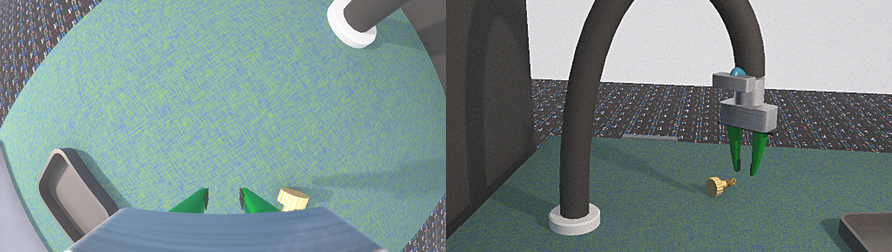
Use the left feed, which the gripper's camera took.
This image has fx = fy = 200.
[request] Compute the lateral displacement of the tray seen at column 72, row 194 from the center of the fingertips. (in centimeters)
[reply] 25.2 to the left
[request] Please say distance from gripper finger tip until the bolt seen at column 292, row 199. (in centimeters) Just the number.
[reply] 9.6
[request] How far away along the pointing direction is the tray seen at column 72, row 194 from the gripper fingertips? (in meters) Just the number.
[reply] 0.087
